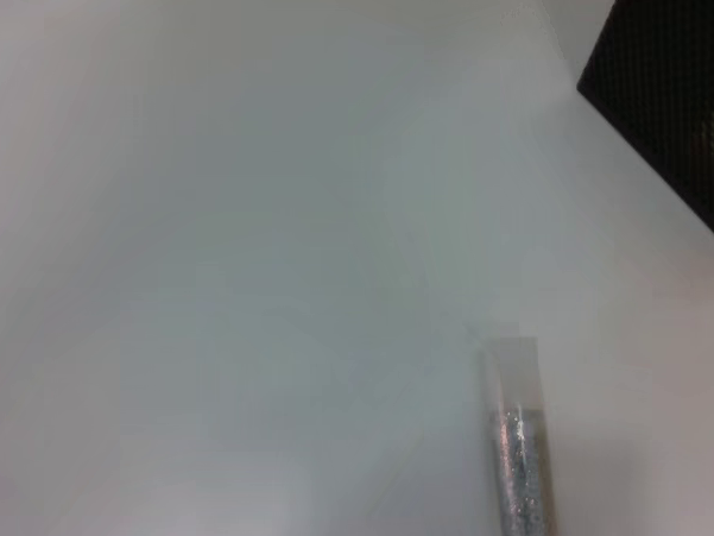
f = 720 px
depth of pixel (132, 377)
Measure in cm. A rough figure will do.
21 cm.
depth of pixel (671, 442)
Measure in cm. A rough figure will do.
20 cm.
depth of pixel (526, 23)
Measure in cm. A rough figure will do.
24 cm.
depth of pixel (14, 237)
Measure in cm. A rough figure will do.
23 cm.
depth of pixel (453, 180)
Measure in cm. A rough figure will do.
22 cm.
depth of pixel (133, 446)
Measure in cm. A rough figure will do.
20 cm.
